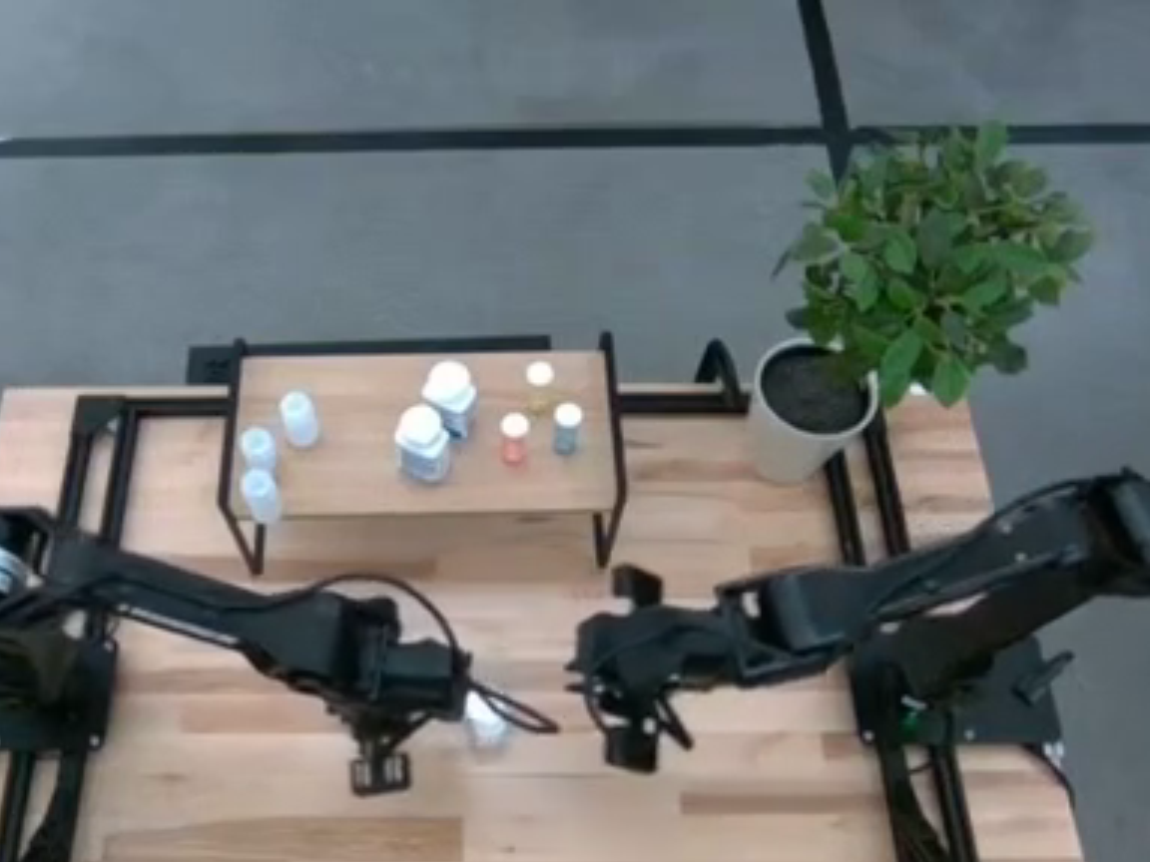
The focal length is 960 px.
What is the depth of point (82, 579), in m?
0.658
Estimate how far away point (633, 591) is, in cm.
85.1
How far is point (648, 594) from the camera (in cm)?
86.1
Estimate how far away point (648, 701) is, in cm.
84.8
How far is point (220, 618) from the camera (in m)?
0.703
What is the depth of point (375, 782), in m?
0.862
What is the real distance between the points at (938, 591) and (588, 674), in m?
0.268
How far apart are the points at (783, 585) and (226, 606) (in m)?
0.417
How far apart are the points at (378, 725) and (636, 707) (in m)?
0.238
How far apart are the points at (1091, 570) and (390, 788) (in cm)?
57.8
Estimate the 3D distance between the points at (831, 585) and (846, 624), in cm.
3.1
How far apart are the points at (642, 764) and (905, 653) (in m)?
0.307
